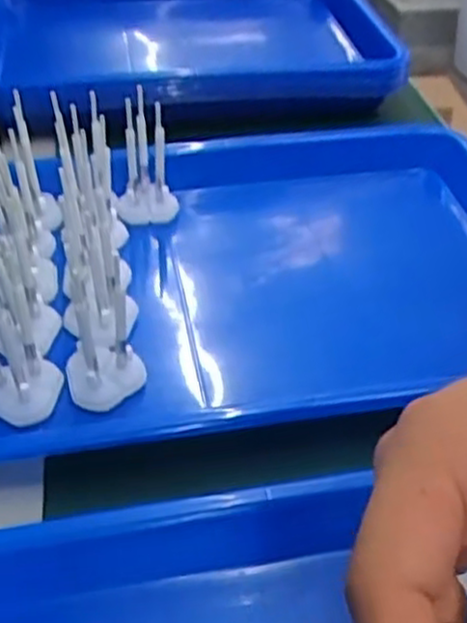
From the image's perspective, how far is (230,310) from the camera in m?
0.42

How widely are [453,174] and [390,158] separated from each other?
4.4 centimetres

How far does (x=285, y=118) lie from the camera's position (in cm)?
59.8

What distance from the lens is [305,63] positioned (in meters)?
0.85

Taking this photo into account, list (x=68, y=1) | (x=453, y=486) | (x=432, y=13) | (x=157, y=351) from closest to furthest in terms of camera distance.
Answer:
1. (x=453, y=486)
2. (x=157, y=351)
3. (x=68, y=1)
4. (x=432, y=13)

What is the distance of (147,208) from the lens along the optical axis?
0.48 metres

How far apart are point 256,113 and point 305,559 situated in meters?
0.38

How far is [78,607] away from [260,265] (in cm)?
22.5

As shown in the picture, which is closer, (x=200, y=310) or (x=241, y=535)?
(x=241, y=535)

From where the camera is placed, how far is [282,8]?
2.496 feet

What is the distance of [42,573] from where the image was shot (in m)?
0.28

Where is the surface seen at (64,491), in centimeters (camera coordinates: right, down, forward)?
(-7.5, 8.0, 33.5)

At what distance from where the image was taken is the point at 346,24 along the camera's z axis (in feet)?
2.78

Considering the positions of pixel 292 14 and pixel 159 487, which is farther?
pixel 292 14

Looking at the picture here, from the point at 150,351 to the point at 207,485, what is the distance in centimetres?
7.9

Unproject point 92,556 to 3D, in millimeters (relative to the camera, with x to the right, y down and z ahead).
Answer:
(-53, 92, 282)

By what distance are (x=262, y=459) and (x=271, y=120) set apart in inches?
12.90

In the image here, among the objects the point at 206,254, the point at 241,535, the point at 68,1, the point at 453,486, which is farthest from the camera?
the point at 68,1

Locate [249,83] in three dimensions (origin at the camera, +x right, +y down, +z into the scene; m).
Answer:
(0.012, -0.164, 0.559)

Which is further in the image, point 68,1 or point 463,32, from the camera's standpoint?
point 463,32

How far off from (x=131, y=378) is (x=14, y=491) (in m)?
0.07

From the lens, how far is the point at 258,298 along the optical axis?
429 millimetres

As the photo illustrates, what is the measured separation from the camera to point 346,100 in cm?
59.2
